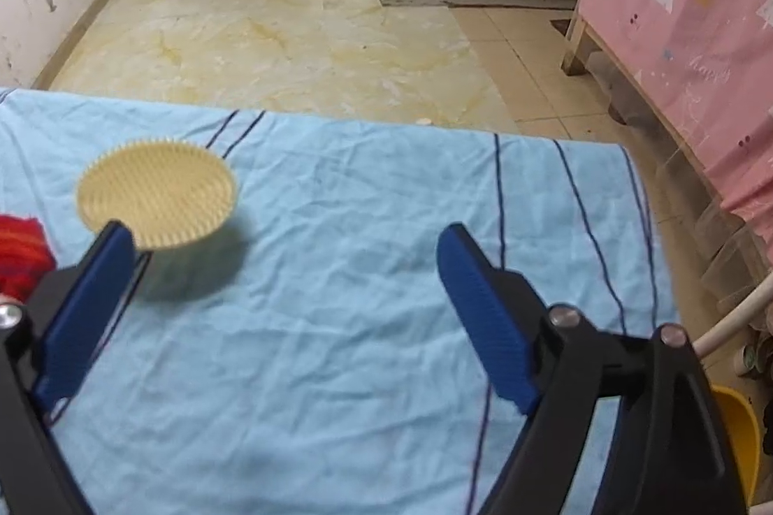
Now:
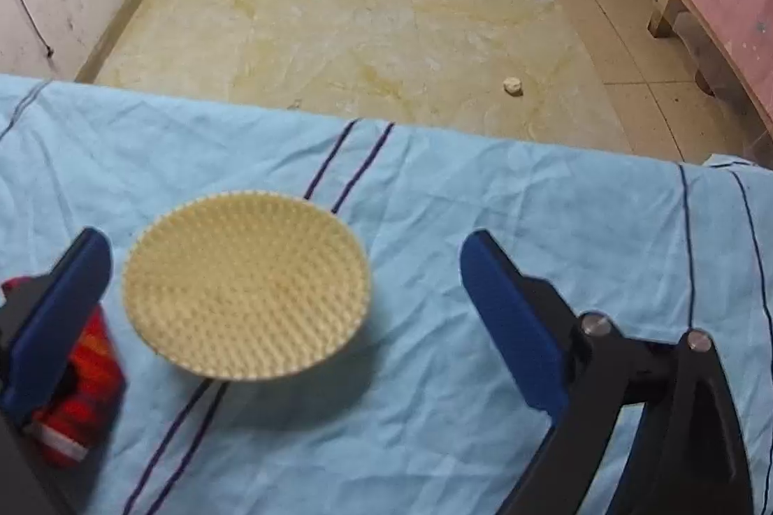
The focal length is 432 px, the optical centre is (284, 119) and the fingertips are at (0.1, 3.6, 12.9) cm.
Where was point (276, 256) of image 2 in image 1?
[178, 180]
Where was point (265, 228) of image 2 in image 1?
[171, 161]
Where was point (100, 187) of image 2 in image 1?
[56, 156]
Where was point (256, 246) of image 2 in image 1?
[163, 174]
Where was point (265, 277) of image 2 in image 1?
[172, 194]
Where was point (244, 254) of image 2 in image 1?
[157, 177]
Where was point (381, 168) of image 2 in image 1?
[253, 136]
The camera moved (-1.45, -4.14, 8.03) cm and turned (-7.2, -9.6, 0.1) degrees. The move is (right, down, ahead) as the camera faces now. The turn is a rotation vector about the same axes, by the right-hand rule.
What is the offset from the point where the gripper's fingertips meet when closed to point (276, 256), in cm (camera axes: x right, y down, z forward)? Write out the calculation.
Same point in image 1: (178, 180)
Lens distortion: small
With the camera's turn undone = (178, 180) rotated by (7.2, 9.6, -0.1) degrees = (253, 124)
Shift in y = 124 − 256 = -132 px
Pixels from centre = 124 − 119 = 5 px
Depth = (focal length × move down − pixels from centre × move ahead) ÷ shift = (432 × (-4.14) − 5 × 8.03) ÷ (-132) = (-1788.48 − 40.15) ÷ (-132) = -1828.63 ÷ (-132) = 13.9 cm
Right of the camera ≈ -0.3 cm
Down from the camera ≈ 4.6 cm
From the fingertips = (right, down, depth) − fingertips = (-0.3, 4.6, 13.9) − (0.1, 3.6, 12.9) = (-0.4, 1.0, 1.0) cm
If I closed now, would that point be between the fingertips? maybe
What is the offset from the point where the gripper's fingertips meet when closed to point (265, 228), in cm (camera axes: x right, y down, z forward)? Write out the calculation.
Same point in image 1: (171, 161)
Lens distortion: small
With the camera's turn undone = (171, 161) rotated by (7.2, 9.6, -0.1) degrees = (246, 106)
Shift in y = 106 − 228 = -122 px
Pixels from centre = 106 − 119 = -13 px
Depth = (focal length × move down − pixels from centre × move ahead) ÷ shift = (432 × (-4.14) − (-13) × 8.03) ÷ (-122) = (-1788.48 − (-104.39)) ÷ (-122) = -1684.09 ÷ (-122) = 13.8 cm
Right of the camera = (x − centre x) × depth ÷ focal length = (265 − 284) × 13.8 ÷ 432 = -0.6 cm
Down from the camera = (y − centre y) × depth ÷ focal length = (228 − 119) × 13.8 ÷ 432 = 3.5 cm
From the fingertips = (right, down, depth) − fingertips = (-0.6, 3.5, 13.8) − (0.1, 3.6, 12.9) = (-0.7, -0.1, 0.9) cm
If I closed now, would that point be between the fingertips? maybe
